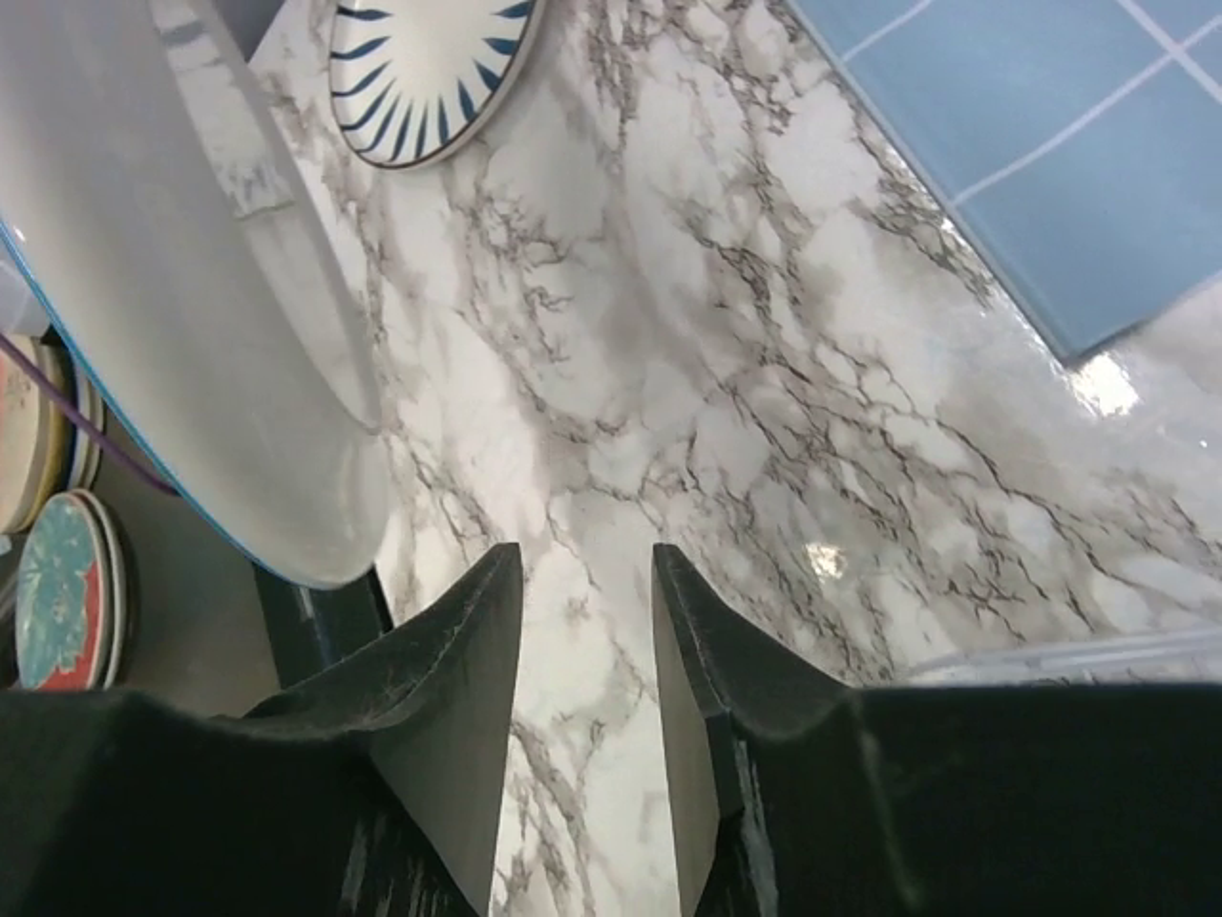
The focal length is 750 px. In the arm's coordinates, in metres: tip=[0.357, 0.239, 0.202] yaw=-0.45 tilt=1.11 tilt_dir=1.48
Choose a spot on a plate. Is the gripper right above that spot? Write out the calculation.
Plate: pixel (422, 71)
Going straight down, the gripper lands at: (870, 554)
Gap right in the image: about -0.266 m
Gap up in the image: about 0.310 m
Image right, in the arm's axes = (cos(yaw), sin(yaw)) = (cos(-0.45), sin(-0.45)) = (0.900, -0.435)
Image up, in the arm's axes = (-sin(yaw), cos(yaw)) = (0.435, 0.900)
Move = gap right * image right + gap up * image up = -0.266 * (0.900, -0.435) + 0.310 * (0.435, 0.900) = (-0.105, 0.395) m
Target = tip + move = (0.357, 0.239) + (-0.105, 0.395) = (0.252, 0.634) m
Length of the move = sqrt((-0.105)^2 + 0.395^2) = 0.409 m
Lined up (within 0.02 m)? 0.409 >= 0.02, so no
